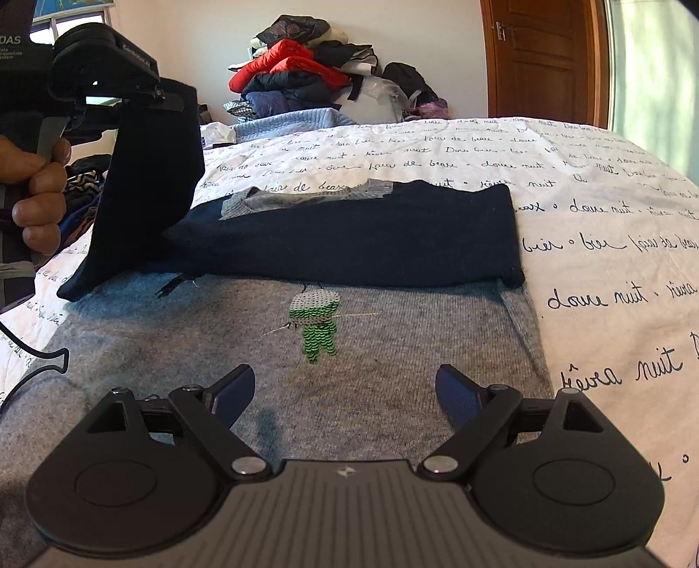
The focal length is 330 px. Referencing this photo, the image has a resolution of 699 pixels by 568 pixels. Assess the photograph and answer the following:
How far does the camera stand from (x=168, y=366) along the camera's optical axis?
0.197 m

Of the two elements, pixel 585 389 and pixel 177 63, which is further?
pixel 177 63

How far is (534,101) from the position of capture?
1.847 meters

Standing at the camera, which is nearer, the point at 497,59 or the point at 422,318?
the point at 422,318

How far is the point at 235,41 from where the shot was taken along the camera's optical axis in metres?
1.946

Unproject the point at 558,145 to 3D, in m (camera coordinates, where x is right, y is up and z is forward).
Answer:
(0.359, 0.245, 0.426)

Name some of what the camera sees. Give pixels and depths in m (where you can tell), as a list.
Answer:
- black cable [66, 360]
- grey sweater [393, 385]: 0.164 m

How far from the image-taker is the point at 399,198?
0.319 metres

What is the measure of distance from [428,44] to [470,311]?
7.940 feet

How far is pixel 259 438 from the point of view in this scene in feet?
0.491

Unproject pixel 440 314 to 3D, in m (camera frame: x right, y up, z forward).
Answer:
(0.058, -0.014, 0.196)

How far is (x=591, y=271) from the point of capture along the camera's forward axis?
7.92 inches

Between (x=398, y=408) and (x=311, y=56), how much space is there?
200.9 cm

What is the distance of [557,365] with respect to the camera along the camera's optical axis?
153 mm

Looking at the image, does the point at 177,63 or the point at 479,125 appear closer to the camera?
the point at 479,125

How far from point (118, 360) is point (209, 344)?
8.7 centimetres

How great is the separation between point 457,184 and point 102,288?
1.390 ft

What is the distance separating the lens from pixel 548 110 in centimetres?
185.8
